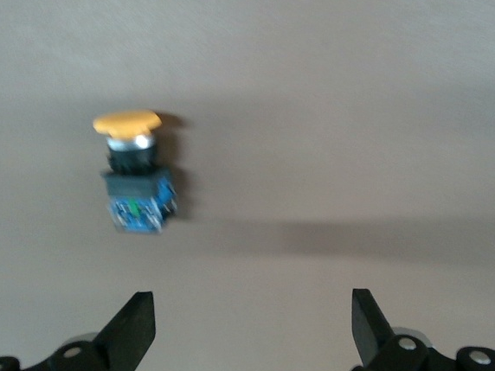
Q1. how far left-right is the yellow-capped button seen at [134, 172] relative to the hand
A rough figure will do.
A1. 81 millimetres to the left.

Q2. Using the camera on my hand, how far up or down is the yellow-capped button seen at [134, 172] from where I point? A rough figure will do.
A2. 57 millimetres up.

Q3. How much more forward travel do the fingers need to be level with the yellow-capped button seen at [134, 172]? A rough figure will do.
A3. 57 millimetres.

